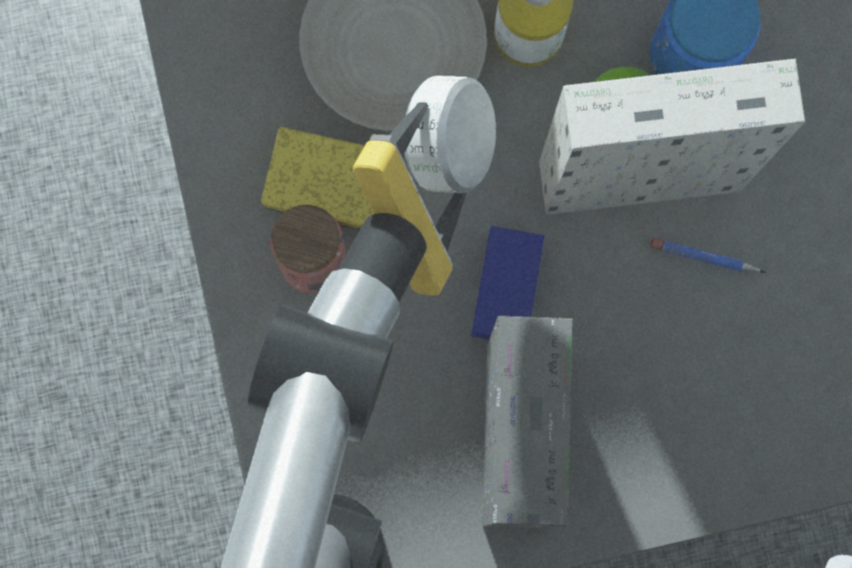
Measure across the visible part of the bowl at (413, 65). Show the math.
True span ≈ 16.5 cm
Edge pixels: (303, 65), (482, 65)
Apparent span = 482 - 303 = 179 px
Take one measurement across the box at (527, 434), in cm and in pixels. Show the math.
True span ≈ 16.6 cm
Edge pixels: (525, 526), (531, 318)
Apparent span = √((531 - 525)² + (526 - 318)²) = 208 px
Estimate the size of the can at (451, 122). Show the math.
True span ≈ 8.4 cm
Edge pixels: (448, 192), (453, 77)
Apparent span = √((453 - 448)² + (192 - 77)²) = 115 px
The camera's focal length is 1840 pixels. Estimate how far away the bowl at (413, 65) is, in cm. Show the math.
Depth = focal length · true span / apparent span = 1840 · 16.5 / 179 = 169.6 cm
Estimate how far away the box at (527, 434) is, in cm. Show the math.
Depth = focal length · true span / apparent span = 1840 · 16.6 / 208 = 146.8 cm
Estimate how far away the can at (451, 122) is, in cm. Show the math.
Depth = focal length · true span / apparent span = 1840 · 8.4 / 115 = 134.4 cm
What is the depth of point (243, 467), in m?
1.679
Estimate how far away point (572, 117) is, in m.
1.429
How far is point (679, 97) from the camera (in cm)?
143.1
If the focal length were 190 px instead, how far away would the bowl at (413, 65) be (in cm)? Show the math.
Depth = focal length · true span / apparent span = 190 · 16.5 / 179 = 17.5 cm
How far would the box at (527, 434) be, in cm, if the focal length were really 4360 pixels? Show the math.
Depth = focal length · true span / apparent span = 4360 · 16.6 / 208 = 348.0 cm
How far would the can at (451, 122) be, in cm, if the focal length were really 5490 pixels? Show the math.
Depth = focal length · true span / apparent span = 5490 · 8.4 / 115 = 401.0 cm
